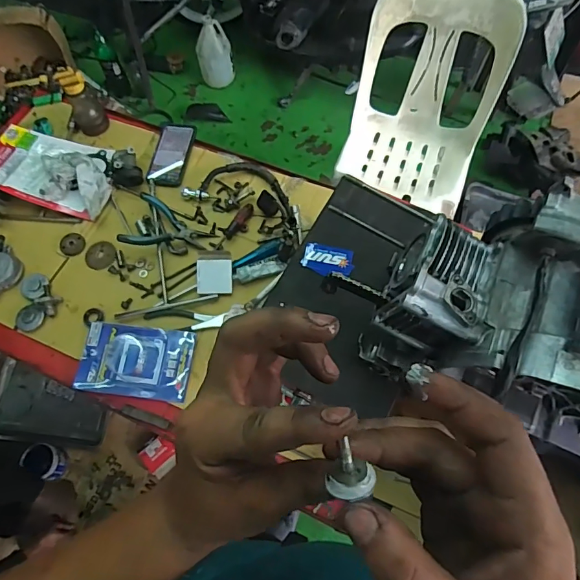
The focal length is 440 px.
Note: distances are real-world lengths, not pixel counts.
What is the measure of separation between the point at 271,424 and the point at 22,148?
42.17 inches

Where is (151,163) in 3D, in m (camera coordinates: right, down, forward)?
(-0.312, -0.281, 0.979)

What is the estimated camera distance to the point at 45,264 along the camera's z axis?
880mm

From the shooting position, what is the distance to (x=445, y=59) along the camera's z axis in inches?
50.89

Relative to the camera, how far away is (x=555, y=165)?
1.707 meters

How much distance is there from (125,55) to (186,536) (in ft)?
7.973

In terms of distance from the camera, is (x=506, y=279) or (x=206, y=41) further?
(x=206, y=41)

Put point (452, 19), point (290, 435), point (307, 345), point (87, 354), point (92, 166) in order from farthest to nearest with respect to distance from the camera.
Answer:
point (452, 19)
point (92, 166)
point (87, 354)
point (307, 345)
point (290, 435)

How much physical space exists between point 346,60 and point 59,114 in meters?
1.288

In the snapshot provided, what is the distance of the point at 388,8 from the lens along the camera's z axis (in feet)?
4.012

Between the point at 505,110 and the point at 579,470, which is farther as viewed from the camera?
the point at 505,110

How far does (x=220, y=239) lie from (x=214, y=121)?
138.1cm

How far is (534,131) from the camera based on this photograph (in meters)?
1.853

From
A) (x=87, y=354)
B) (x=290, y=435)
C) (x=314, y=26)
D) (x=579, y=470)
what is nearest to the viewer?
(x=290, y=435)

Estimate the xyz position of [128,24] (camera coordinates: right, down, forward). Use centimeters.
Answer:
(-67.6, -110.0, 183.7)

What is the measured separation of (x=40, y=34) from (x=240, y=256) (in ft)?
7.127

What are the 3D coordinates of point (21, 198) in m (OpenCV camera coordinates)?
(-0.580, -0.195, 0.926)

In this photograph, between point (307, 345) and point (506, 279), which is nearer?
point (307, 345)

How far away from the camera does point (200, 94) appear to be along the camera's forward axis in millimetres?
2139

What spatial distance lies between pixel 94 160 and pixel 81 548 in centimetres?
89.7

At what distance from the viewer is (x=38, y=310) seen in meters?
0.828

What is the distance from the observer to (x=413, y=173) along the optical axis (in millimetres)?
1364

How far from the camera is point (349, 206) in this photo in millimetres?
740
